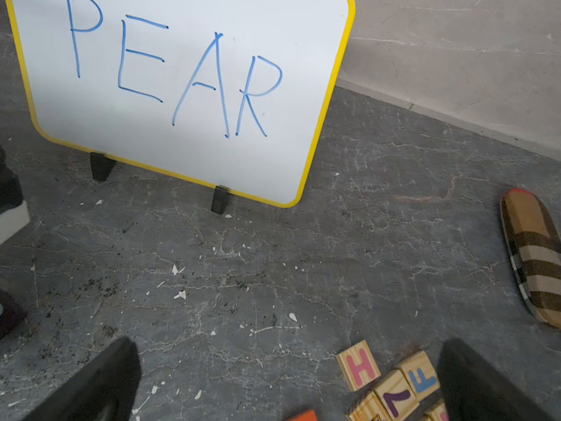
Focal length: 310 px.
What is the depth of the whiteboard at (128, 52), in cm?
27.9
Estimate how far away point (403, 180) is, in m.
0.427
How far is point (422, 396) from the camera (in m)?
0.283
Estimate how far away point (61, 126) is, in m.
0.332
